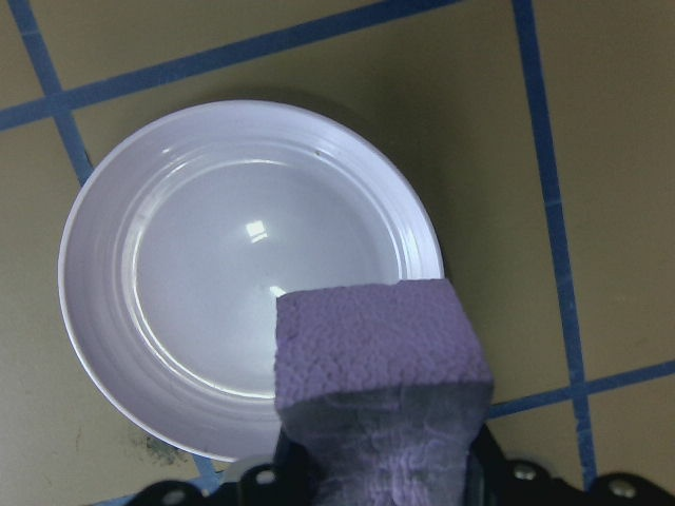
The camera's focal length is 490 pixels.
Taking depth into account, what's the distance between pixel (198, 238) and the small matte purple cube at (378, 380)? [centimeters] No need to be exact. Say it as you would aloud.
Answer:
seventeen centimetres
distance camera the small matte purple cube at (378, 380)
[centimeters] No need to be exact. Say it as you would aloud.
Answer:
twelve centimetres
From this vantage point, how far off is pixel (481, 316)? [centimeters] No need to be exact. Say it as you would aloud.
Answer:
twenty-nine centimetres
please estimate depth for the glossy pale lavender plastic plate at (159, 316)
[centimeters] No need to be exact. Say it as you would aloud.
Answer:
twenty-eight centimetres
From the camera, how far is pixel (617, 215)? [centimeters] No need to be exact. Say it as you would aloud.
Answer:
twenty-seven centimetres
